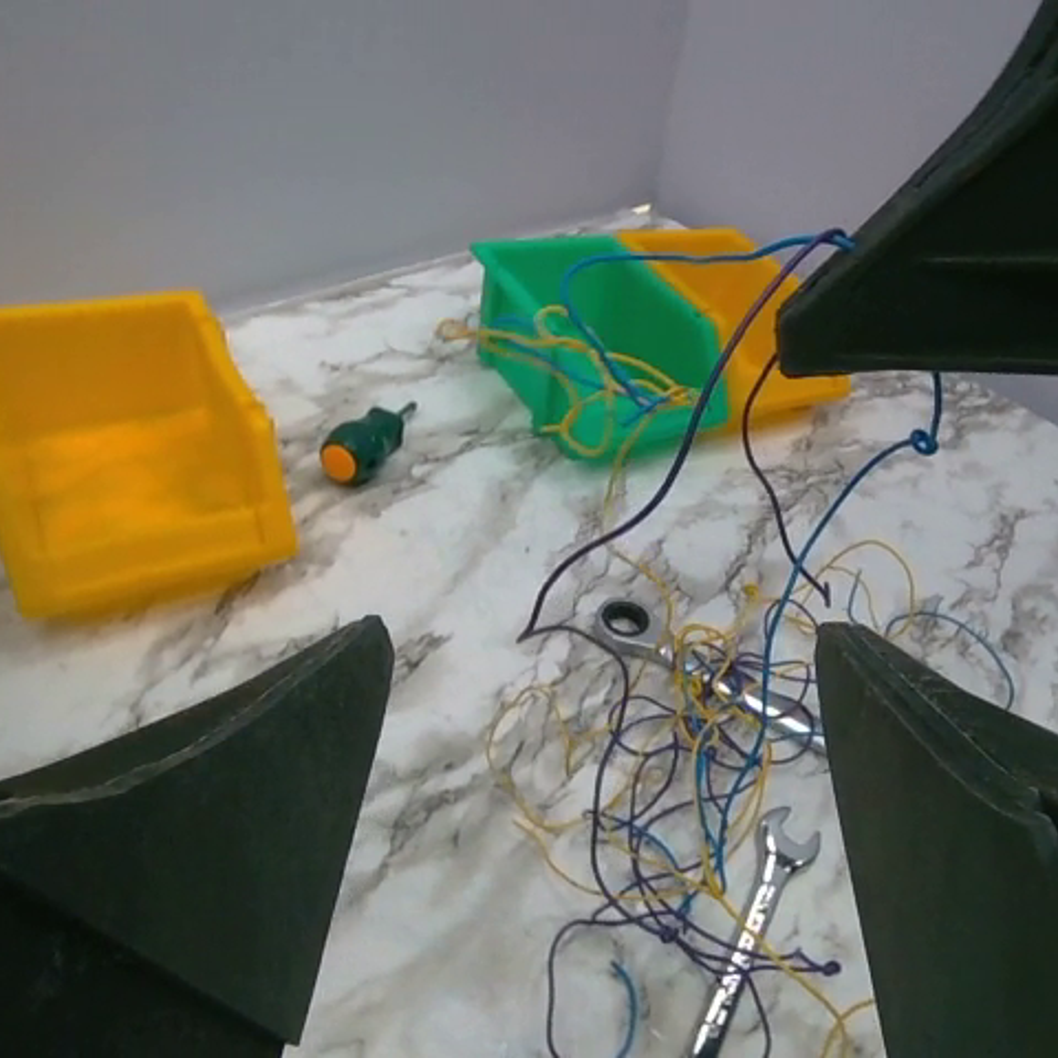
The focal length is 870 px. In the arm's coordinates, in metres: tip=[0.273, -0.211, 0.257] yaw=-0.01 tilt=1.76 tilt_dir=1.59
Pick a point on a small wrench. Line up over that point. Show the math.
Small wrench: at (787, 858)
Going straight down, the gripper lands: below the picture
Gap right in the picture ≈ 0.108 m
Gap up in the picture ≈ 0.106 m
Picture right, in the arm's axes = (cos(yaw), sin(yaw)) = (cos(-0.01), sin(-0.01)) = (1.000, -0.010)
Picture up, in the arm's axes = (-sin(yaw), cos(yaw)) = (0.010, 1.000)
Move = gap right * picture right + gap up * picture up = 0.108 * (1.000, -0.010) + 0.106 * (0.010, 1.000) = (0.109, 0.105) m
Target = tip + move = (0.273, -0.211) + (0.109, 0.105) = (0.382, -0.106) m
Distance to move = sqrt(0.109^2 + 0.105^2) = 0.151 m
Already lined up (within 0.02 m)? 0.151 >= 0.02, so no
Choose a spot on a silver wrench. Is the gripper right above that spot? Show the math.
Silver wrench: at (627, 629)
Going straight down, the gripper lands: below the picture
Gap right in the picture ≈ 0.032 m
Gap up in the picture ≈ 0.232 m
Picture right, in the arm's axes = (cos(yaw), sin(yaw)) = (cos(-0.01), sin(-0.01)) = (1.000, -0.010)
Picture up, in the arm's axes = (-sin(yaw), cos(yaw)) = (0.010, 1.000)
Move = gap right * picture right + gap up * picture up = 0.032 * (1.000, -0.010) + 0.232 * (0.010, 1.000) = (0.034, 0.232) m
Target = tip + move = (0.273, -0.211) + (0.034, 0.232) = (0.307, 0.021) m
Distance to move = sqrt(0.034^2 + 0.232^2) = 0.234 m
Lined up (within 0.02 m)? 0.234 >= 0.02, so no
